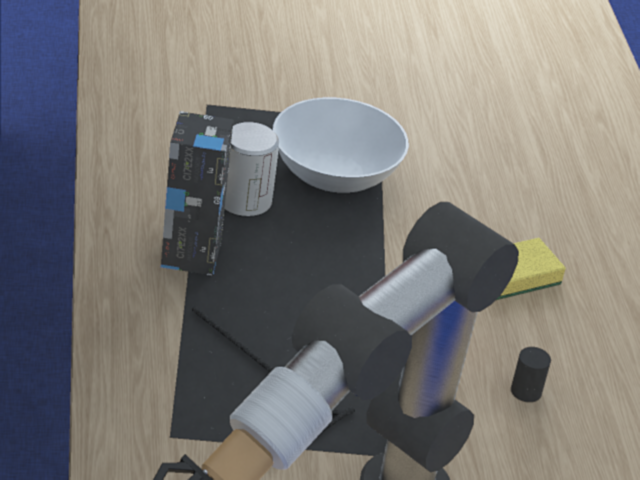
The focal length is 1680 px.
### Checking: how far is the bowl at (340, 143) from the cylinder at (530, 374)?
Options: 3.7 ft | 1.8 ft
1.8 ft

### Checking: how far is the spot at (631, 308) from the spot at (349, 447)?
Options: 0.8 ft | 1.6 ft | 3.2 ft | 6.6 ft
1.6 ft

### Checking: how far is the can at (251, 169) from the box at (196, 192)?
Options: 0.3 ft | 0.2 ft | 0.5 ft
0.5 ft

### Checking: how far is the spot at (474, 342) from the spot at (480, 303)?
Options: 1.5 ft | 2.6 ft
1.5 ft

